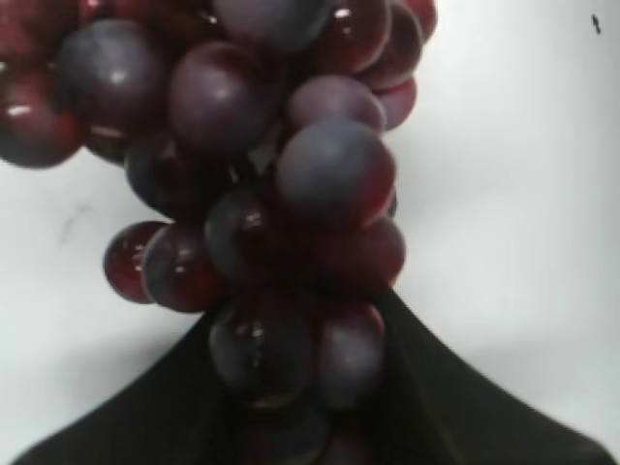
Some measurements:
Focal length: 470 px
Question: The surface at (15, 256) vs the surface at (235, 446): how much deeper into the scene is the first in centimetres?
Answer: 6.0 centimetres.

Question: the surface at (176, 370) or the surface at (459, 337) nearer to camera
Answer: The surface at (176, 370).

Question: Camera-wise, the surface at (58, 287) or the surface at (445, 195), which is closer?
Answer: The surface at (445, 195).

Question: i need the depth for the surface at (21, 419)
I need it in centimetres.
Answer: 16.0 centimetres.

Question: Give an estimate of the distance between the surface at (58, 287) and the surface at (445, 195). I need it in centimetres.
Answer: 12.0 centimetres.

